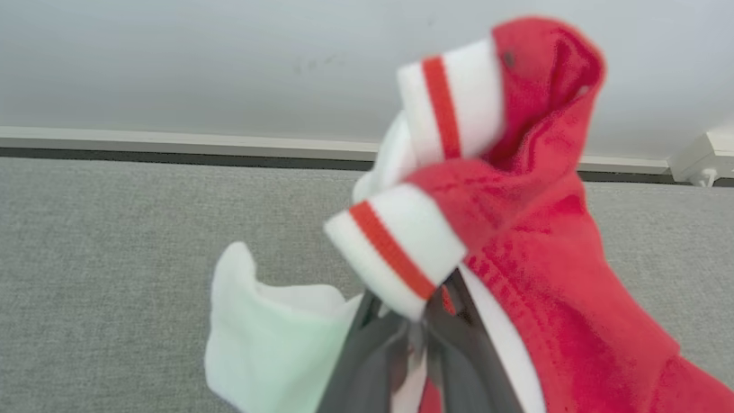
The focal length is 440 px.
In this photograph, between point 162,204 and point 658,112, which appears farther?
point 658,112

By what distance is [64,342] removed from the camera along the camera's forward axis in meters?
0.187

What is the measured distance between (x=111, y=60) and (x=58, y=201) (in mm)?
216

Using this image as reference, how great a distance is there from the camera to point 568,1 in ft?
1.108

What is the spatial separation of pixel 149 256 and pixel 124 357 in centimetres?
4.9

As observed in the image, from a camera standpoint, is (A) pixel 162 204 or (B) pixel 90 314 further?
(A) pixel 162 204

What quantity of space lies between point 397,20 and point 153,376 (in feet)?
0.987

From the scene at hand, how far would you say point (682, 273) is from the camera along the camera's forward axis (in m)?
0.258

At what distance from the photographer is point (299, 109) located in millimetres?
460

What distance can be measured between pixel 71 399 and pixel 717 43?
532 mm

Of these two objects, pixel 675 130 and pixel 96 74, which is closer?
pixel 96 74

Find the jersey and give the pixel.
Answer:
(595, 348)

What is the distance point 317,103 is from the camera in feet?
1.490

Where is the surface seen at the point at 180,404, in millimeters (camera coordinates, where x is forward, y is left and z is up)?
(174, 70, -75)

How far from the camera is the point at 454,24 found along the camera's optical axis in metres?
0.361

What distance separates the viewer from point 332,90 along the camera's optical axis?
434mm

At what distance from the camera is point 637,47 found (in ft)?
1.257

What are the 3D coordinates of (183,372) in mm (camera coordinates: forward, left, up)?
(181, 71, -65)
